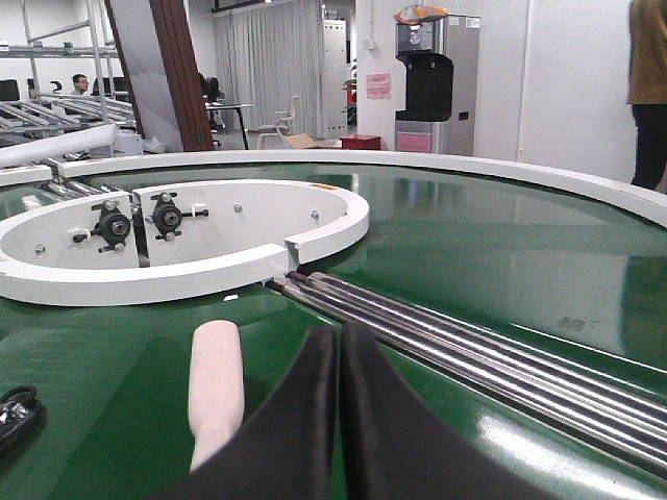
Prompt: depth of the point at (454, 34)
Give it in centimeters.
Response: 331.1 cm

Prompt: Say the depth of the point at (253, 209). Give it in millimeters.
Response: 1156 mm

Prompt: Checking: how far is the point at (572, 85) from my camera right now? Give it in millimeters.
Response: 3212 mm

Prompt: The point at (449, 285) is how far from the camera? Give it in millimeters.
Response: 656 mm

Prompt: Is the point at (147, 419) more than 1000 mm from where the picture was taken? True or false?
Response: false

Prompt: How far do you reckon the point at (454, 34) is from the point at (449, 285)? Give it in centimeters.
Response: 303.6 cm

